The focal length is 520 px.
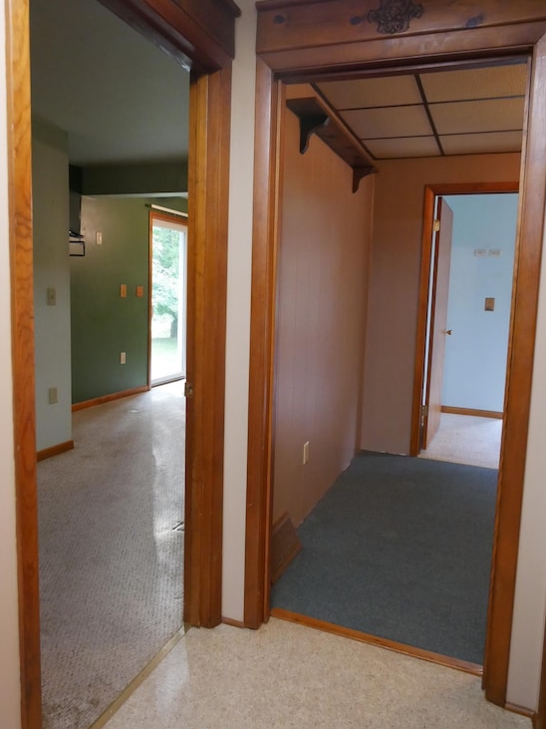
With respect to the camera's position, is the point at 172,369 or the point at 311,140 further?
the point at 172,369

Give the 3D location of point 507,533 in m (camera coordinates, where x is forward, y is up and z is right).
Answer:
(1.57, -0.51, 0.71)

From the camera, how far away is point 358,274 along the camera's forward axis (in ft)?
12.2

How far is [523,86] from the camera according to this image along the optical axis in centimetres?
224

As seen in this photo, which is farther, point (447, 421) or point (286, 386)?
point (447, 421)

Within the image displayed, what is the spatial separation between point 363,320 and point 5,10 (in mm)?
3261

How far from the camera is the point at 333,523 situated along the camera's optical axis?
288 centimetres

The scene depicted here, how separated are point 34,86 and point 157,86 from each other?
711 mm

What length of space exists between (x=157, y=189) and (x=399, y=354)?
8.54 ft

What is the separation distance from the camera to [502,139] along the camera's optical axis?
3163mm

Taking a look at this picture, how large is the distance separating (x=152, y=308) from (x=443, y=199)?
11.7ft

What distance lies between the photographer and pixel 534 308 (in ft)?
4.78

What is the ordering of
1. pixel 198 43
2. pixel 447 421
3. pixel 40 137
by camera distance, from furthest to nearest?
pixel 447 421
pixel 40 137
pixel 198 43

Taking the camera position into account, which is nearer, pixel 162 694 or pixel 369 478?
pixel 162 694

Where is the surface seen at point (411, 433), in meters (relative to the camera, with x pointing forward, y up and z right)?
(4.03, -0.53, 1.09)

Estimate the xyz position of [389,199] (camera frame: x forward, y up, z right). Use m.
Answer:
(3.89, 1.27, 0.89)

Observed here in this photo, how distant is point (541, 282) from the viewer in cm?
145

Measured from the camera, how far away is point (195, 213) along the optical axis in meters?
1.73

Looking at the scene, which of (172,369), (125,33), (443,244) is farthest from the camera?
(172,369)

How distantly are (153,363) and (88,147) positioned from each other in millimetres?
2985

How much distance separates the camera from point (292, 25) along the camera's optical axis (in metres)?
1.60

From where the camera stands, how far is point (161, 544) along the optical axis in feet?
8.50

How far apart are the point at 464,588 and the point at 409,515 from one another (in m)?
0.75
